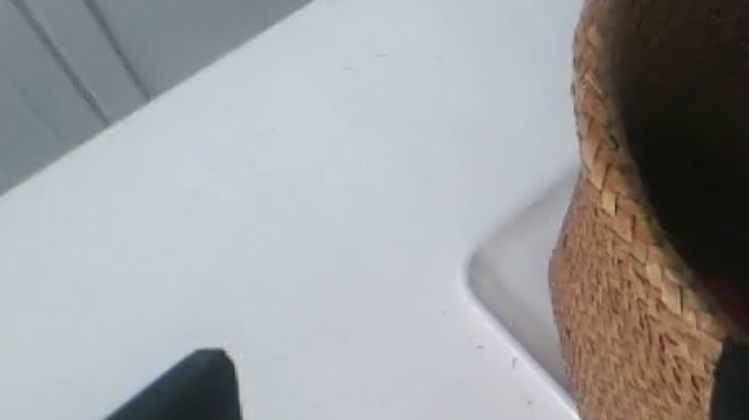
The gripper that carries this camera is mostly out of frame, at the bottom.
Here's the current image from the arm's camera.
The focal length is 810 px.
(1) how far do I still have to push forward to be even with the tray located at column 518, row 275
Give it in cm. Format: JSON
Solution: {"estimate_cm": 35.0}
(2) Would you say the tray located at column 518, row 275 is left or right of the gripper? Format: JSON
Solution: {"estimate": "right"}
